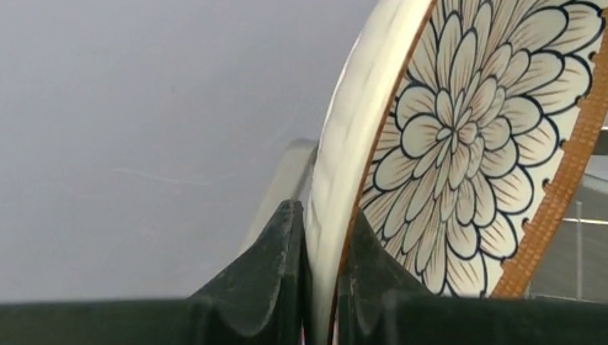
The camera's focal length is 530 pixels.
The spot at pixel (169, 232) vs the spot at pixel (140, 0): is the first one farther from the camera?
Answer: Yes.
When you look at this photo, can you tell me which of the two, the spot at pixel (8, 144) or the spot at pixel (437, 280), is positioned farther away from the camera that took it?
Answer: The spot at pixel (8, 144).
What depth does the camera see the spot at pixel (321, 284) at, in centimetres?
Answer: 8.7 centimetres.
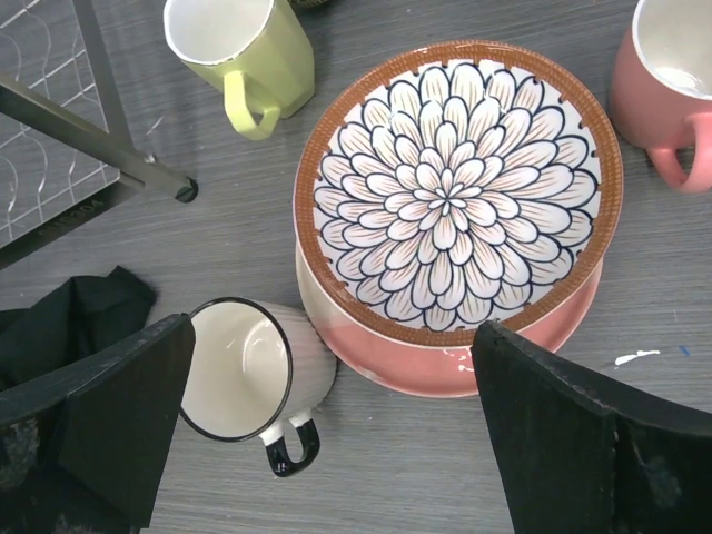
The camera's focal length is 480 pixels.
The spot at pixel (302, 110) vs the spot at pixel (284, 454): is the first one farther from the camera?
Answer: Yes.
When you look at this photo, can you tell me which of the two, the spot at pixel (382, 366) or the spot at pixel (587, 429), is positioned farther away from the camera that took it?
Answer: The spot at pixel (382, 366).
What depth does the camera see the spot at pixel (358, 176) at, in centimetres?
Answer: 35.5 centimetres.
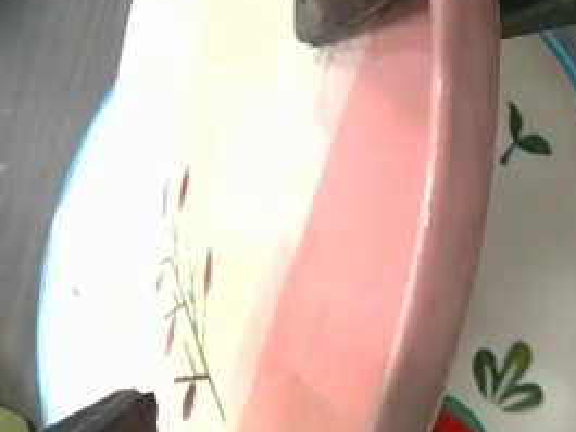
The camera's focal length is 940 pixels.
The spot at pixel (405, 150) vs the spot at pixel (318, 150): is the first one farther from the camera?
Answer: No.
When you look at this photo, can you tell me which of the two, the spot at pixel (364, 198) or the spot at pixel (483, 131), is positioned farther away from the camera that took it?
Answer: The spot at pixel (364, 198).
What depth does the camera see the spot at pixel (468, 420) at, in centimetres?
Answer: 23.5 centimetres.
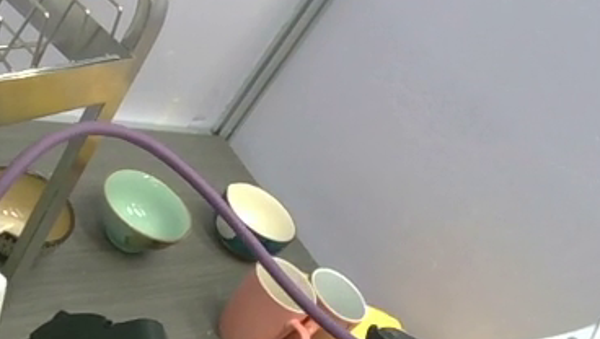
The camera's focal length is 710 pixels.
The spot at pixel (563, 204) vs the spot at pixel (83, 70): is the first one farther from the camera?
Answer: Yes.
What depth does the camera see the spot at pixel (357, 168) at, in centimetres?
Answer: 110.0 centimetres.
